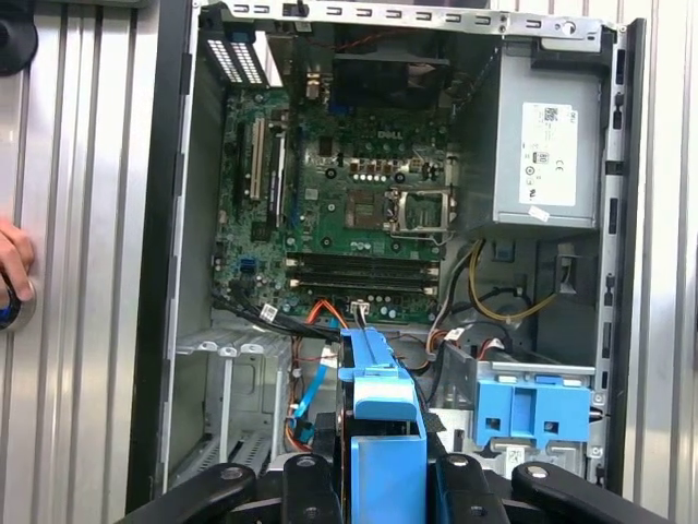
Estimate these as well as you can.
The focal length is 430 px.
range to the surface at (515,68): 33 cm
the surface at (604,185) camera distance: 32 cm
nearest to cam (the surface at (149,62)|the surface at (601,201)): the surface at (601,201)
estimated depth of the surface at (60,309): 49 cm
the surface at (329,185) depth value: 47 cm
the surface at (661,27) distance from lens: 49 cm
